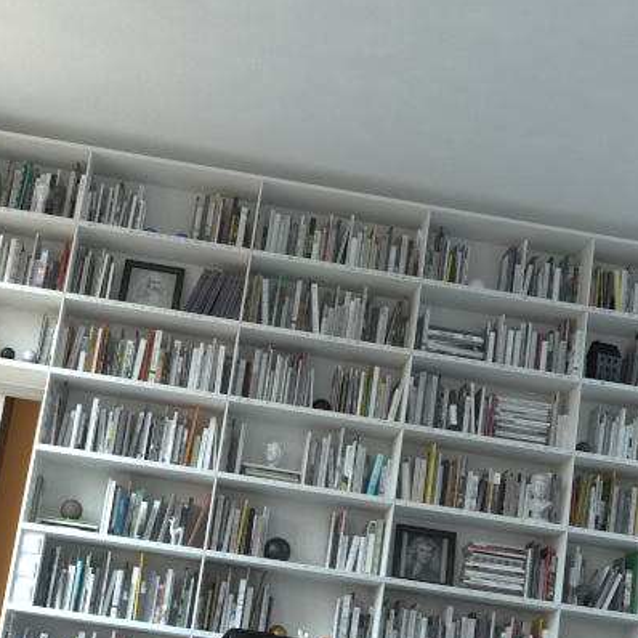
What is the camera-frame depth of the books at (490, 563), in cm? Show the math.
Opposite edges: (464, 565), (524, 563)
Physical size across the view ≈ 28.8 cm
Apparent size = √((524 − 464)² + (565 − 563)²) = 60 px
Focal length ≈ 1420 px
Depth = focal length × physical size ÷ apparent size = 1420 × 28.8 ÷ 60 = 681.6 cm
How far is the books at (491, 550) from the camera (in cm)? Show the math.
Opposite edges: (463, 547), (524, 551)
Physical size across the view ≈ 29.7 cm
Apparent size = √((524 − 463)² + (551 − 547)²) = 61 px
Depth = focal length × physical size ÷ apparent size = 1420 × 29.7 ÷ 61 = 691.4 cm
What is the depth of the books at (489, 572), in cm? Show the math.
Opposite edges: (461, 574), (525, 572)
Physical size across the view ≈ 30.5 cm
Apparent size = √((525 − 461)² + (574 − 572)²) = 64 px
Depth = focal length × physical size ÷ apparent size = 1420 × 30.5 ÷ 64 = 676.7 cm
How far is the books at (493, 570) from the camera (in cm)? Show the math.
Opposite edges: (463, 567), (523, 570)
Physical size across the view ≈ 29.1 cm
Apparent size = √((523 − 463)² + (570 − 567)²) = 60 px
Depth = focal length × physical size ÷ apparent size = 1420 × 29.1 ÷ 60 = 688.7 cm
